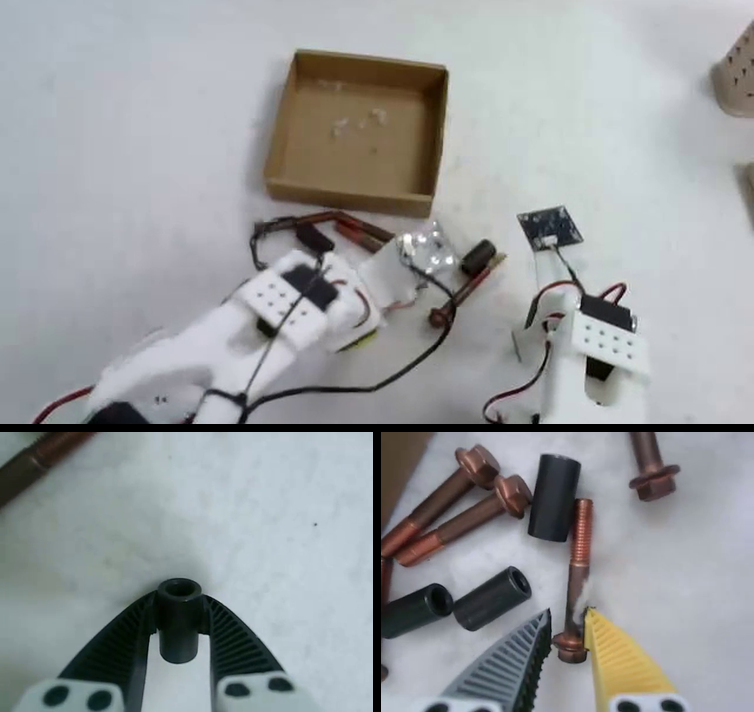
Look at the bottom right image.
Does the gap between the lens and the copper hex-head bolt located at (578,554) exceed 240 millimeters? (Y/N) N
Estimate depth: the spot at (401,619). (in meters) Around 0.142 meters.
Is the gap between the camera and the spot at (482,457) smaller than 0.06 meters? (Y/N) N
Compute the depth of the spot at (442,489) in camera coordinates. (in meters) It's roughly 0.132 meters from the lens.
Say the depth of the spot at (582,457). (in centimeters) It's roughly 13.2 centimeters from the lens.
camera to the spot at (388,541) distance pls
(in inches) The spot at (388,541) sits about 5.4 inches away.
